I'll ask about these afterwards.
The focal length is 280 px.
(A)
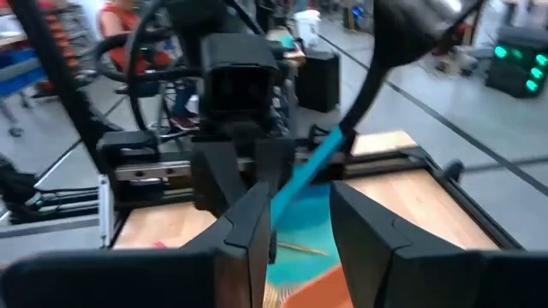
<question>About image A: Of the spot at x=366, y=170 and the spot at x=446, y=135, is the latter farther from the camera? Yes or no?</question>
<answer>Yes.</answer>
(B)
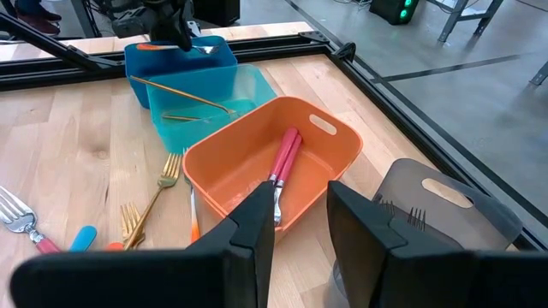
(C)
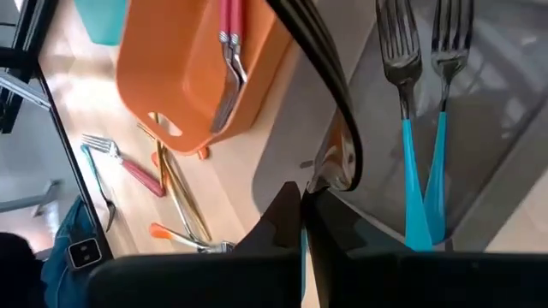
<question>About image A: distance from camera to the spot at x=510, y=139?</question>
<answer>2318 millimeters.</answer>
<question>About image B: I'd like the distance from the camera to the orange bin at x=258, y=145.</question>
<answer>416 millimeters.</answer>
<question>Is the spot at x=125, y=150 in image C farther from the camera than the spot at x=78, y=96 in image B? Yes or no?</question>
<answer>No.</answer>
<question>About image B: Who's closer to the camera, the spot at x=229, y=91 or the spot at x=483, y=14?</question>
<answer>The spot at x=229, y=91.</answer>
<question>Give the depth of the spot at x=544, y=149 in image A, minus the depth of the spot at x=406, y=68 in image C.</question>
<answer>1947 millimeters.</answer>
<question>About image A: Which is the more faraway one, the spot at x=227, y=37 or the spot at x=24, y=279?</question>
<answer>The spot at x=227, y=37.</answer>
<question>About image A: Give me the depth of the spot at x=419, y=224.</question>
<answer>536 millimeters.</answer>
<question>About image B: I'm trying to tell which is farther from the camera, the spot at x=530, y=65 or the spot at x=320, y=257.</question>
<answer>The spot at x=530, y=65.</answer>
